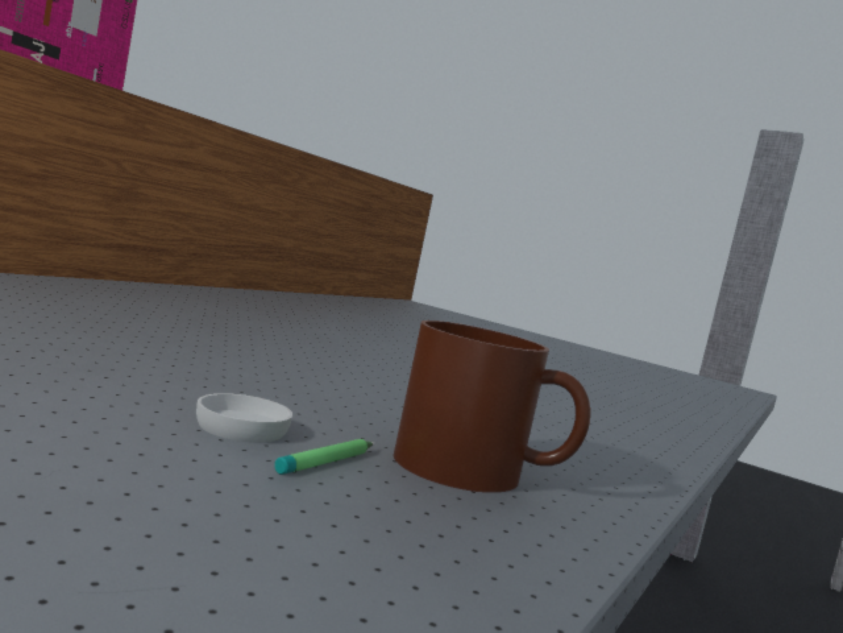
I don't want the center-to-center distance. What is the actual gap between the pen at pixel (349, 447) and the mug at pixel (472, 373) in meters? 0.014 meters
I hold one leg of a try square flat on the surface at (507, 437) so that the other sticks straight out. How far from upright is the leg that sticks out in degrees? 90°
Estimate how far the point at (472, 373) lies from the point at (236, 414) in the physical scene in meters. 0.174 meters
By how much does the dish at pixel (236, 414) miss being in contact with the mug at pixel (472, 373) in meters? 0.073 meters
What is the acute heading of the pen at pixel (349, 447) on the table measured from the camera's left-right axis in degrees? 59°
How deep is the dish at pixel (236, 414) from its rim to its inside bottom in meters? 0.011 meters
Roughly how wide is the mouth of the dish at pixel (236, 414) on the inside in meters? 0.060 meters
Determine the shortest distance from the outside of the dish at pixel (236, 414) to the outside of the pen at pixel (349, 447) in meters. 0.036 meters
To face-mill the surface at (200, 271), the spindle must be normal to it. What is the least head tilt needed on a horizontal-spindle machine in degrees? 0°
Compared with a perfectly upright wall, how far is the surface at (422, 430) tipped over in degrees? 0°
